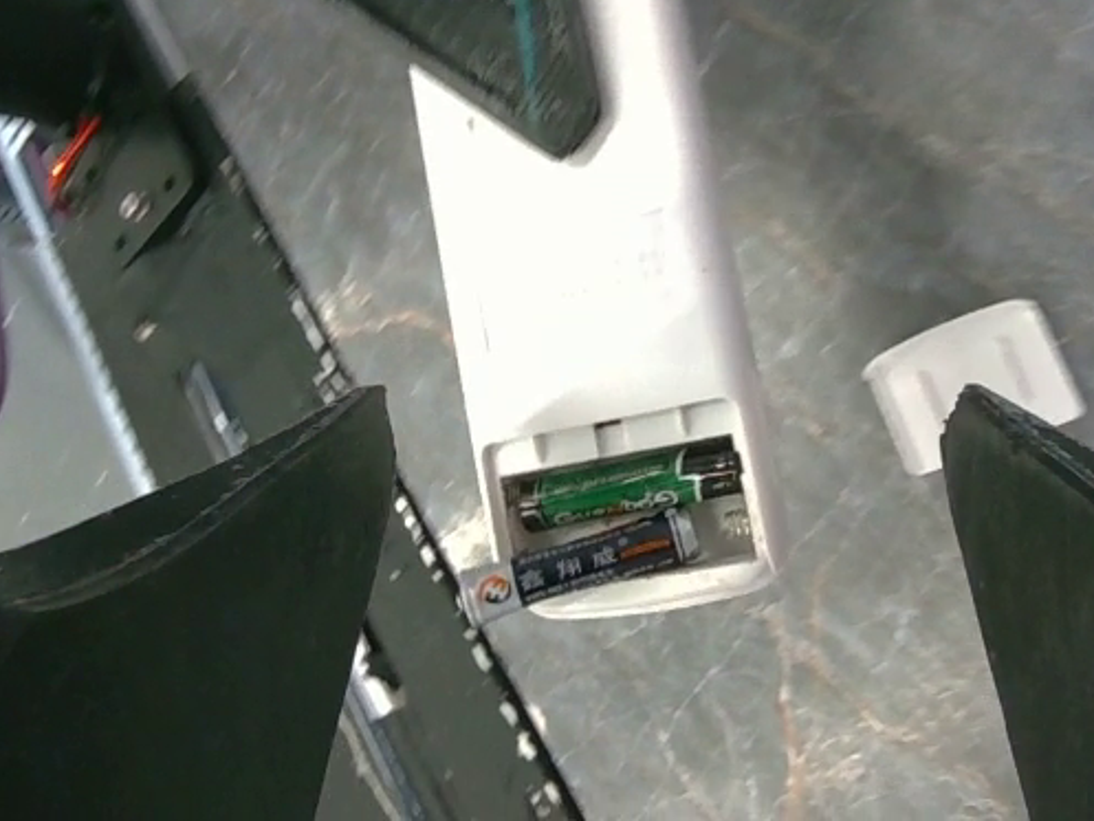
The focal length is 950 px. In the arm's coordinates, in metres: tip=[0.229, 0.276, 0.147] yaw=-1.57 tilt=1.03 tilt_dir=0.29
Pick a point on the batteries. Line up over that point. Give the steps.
Batteries: at (626, 485)
Spot straight below the gripper: (705, 399)
Error right in the image ~ -0.016 m
Error up in the image ~ -0.015 m
Image right, in the arm's axes = (cos(yaw), sin(yaw)) = (cos(-1.57), sin(-1.57)) = (0.001, -1.000)
Image up, in the arm's axes = (-sin(yaw), cos(yaw)) = (1.000, 0.001)
Move = error right * image right + error up * image up = -0.016 * (0.001, -1.000) + (-0.015) * (1.000, 0.001) = (-0.015, 0.016) m
Target = tip + move = (0.229, 0.276) + (-0.015, 0.016) = (0.214, 0.292) m
Distance to move = sqrt((-0.015)**2 + 0.016**2) = 0.022 m
Lined up before the move (within 0.02 m)? 0.022 >= 0.02, so no
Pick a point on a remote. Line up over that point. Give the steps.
Remote: at (595, 318)
Spot straight below the gripper: (705, 399)
Error right in the image ~ -0.020 m
Error up in the image ~ 0.015 m
Image right, in the arm's axes = (cos(yaw), sin(yaw)) = (cos(-1.57), sin(-1.57)) = (0.001, -1.000)
Image up, in the arm's axes = (-sin(yaw), cos(yaw)) = (1.000, 0.001)
Move = error right * image right + error up * image up = -0.020 * (0.001, -1.000) + 0.015 * (1.000, 0.001) = (0.015, 0.020) m
Target = tip + move = (0.229, 0.276) + (0.015, 0.020) = (0.244, 0.296) m
Distance to move = sqrt(0.015**2 + 0.020**2) = 0.025 m
Lined up before the move (within 0.02 m)? 0.025 >= 0.02, so no
